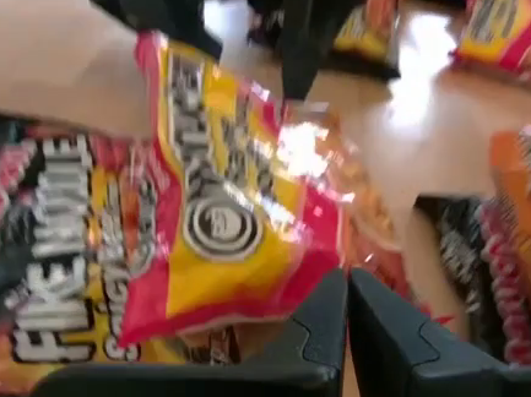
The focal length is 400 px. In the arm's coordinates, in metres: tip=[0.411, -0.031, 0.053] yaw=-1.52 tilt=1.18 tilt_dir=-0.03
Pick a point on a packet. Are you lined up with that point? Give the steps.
Packet: pixel (521, 43)
Where the gripper would land if lowered straight down: (303, 378)
Gap right in the image ~ 0.190 m
Gap up in the image ~ 0.300 m
Image right, in the arm's axes = (cos(yaw), sin(yaw)) = (cos(-1.52), sin(-1.52)) = (0.051, -0.999)
Image up, in the arm's axes = (-sin(yaw), cos(yaw)) = (0.999, 0.051)
Move = gap right * image right + gap up * image up = 0.190 * (0.051, -0.999) + 0.300 * (0.999, 0.051) = (0.309, -0.175) m
Target = tip + move = (0.411, -0.031) + (0.309, -0.175) = (0.720, -0.206) m
Length of the move = sqrt(0.309**2 + (-0.175)**2) = 0.355 m
Lined up (within 0.02 m)? 0.355 >= 0.02, so no
